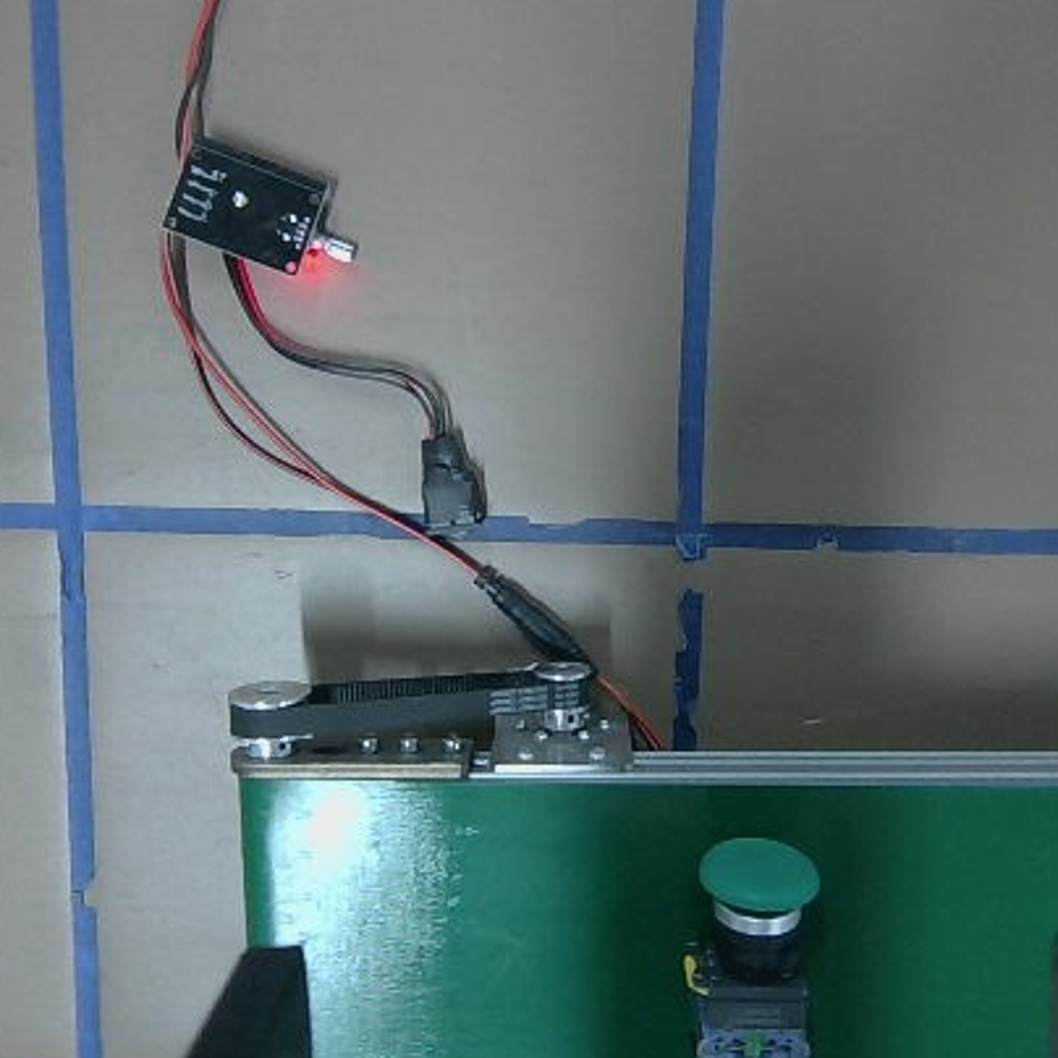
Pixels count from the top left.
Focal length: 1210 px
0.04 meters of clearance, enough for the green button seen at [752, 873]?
yep
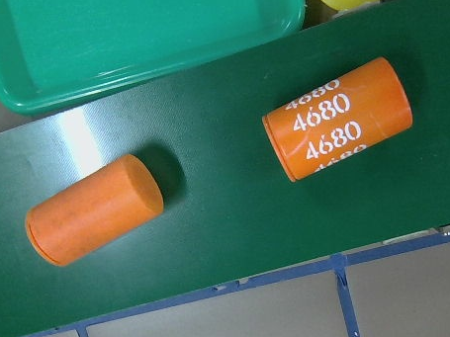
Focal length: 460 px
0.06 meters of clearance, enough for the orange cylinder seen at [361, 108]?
yep
